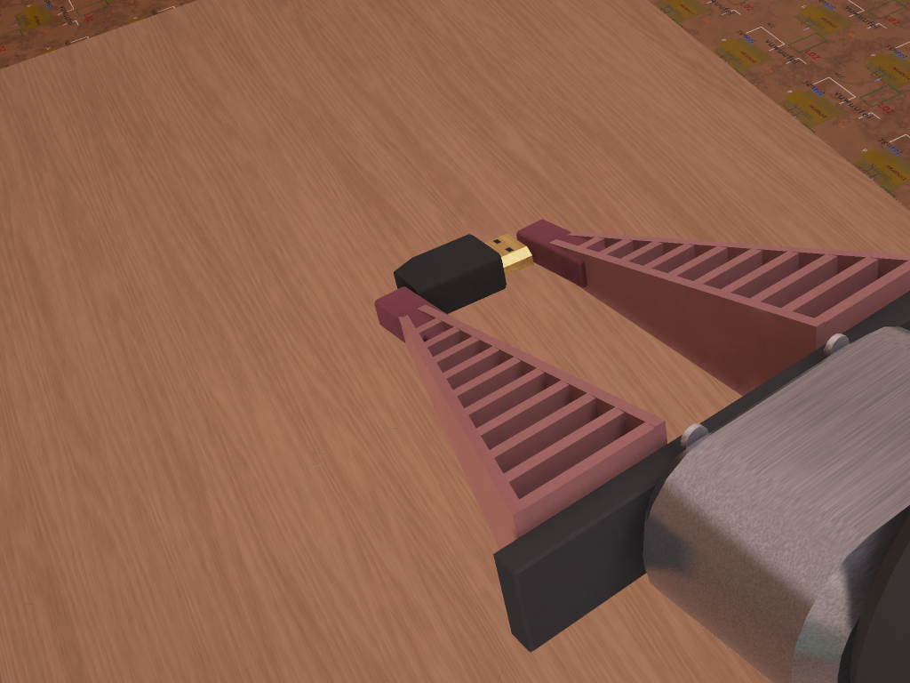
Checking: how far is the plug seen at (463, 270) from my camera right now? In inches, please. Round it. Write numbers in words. nine inches
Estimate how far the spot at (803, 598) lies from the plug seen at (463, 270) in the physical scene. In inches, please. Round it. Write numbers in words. five inches
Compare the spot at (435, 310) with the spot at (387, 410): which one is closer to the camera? the spot at (435, 310)
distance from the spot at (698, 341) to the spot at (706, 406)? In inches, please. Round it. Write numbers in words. seventeen inches
